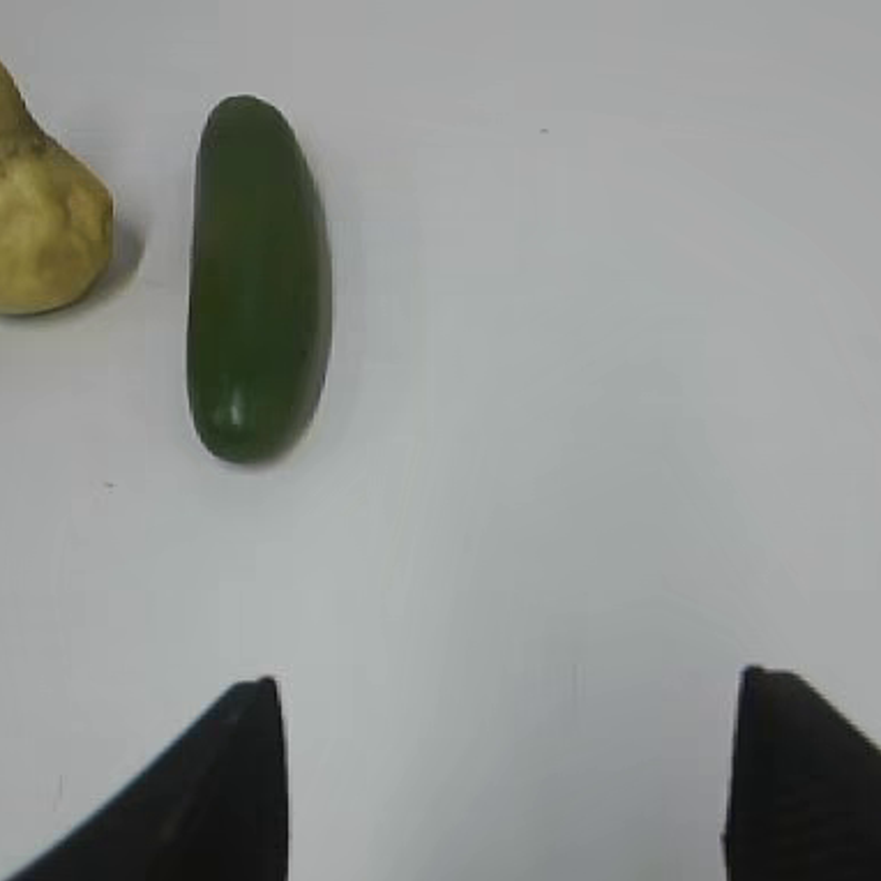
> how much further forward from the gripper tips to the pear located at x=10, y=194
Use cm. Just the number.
30.8
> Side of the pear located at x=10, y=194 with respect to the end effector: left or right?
left
